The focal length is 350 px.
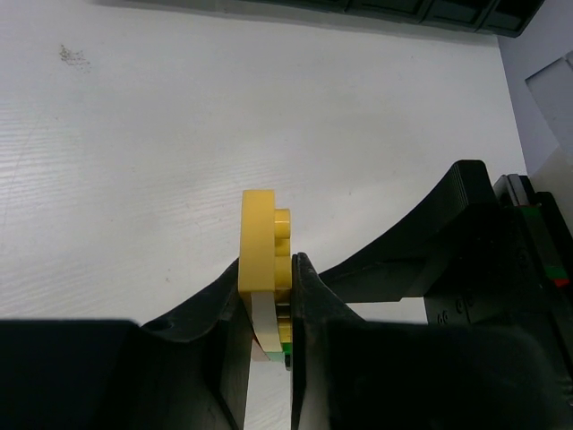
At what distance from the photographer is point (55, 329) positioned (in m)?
0.033

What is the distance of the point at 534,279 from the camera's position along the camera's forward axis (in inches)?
4.33

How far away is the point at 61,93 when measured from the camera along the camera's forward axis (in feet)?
0.801

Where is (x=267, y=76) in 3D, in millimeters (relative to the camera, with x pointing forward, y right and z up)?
(333, -15, 137)

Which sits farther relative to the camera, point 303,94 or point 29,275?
point 303,94

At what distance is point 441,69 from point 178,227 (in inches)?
16.50

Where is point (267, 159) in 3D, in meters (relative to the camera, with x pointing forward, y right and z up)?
(0.325, -0.015, 0.057)

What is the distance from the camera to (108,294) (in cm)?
24.9

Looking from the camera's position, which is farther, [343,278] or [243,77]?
[243,77]

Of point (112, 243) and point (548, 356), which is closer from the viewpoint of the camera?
point (548, 356)

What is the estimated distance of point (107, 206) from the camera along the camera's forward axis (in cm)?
25.4

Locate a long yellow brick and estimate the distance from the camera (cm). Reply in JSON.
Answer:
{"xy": [262, 224], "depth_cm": 10.8}

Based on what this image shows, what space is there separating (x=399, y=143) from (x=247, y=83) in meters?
0.202

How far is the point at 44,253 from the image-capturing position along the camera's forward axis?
0.760 ft

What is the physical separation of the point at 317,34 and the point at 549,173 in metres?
0.310

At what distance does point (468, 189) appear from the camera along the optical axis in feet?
0.418

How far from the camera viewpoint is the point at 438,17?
1.395 feet
